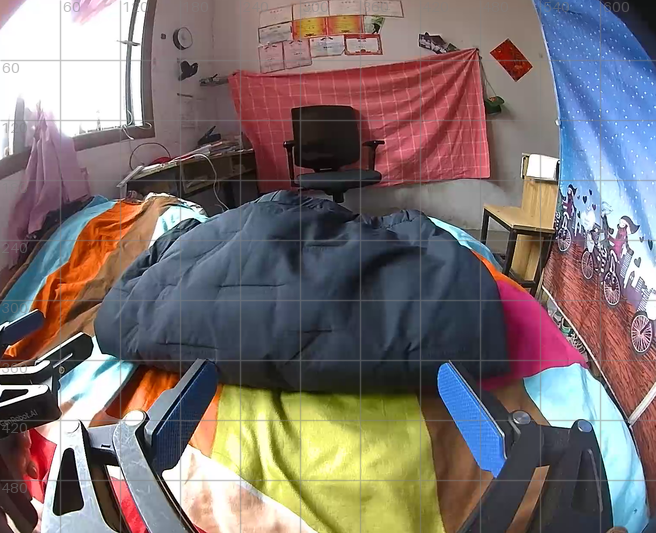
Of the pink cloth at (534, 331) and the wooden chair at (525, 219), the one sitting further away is the wooden chair.
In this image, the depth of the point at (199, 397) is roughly 0.08 metres.
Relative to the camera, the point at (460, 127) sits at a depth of 1.65 metres.
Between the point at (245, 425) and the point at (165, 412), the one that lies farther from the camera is the point at (245, 425).
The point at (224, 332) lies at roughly 0.23 metres from the camera.
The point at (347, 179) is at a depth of 1.43 metres.
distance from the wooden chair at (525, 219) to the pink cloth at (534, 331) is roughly 0.91 metres
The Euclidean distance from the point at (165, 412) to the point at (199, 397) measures 0.02 metres.
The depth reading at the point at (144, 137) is 1.08 metres.
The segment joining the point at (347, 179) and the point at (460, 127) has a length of 1.10 metres.
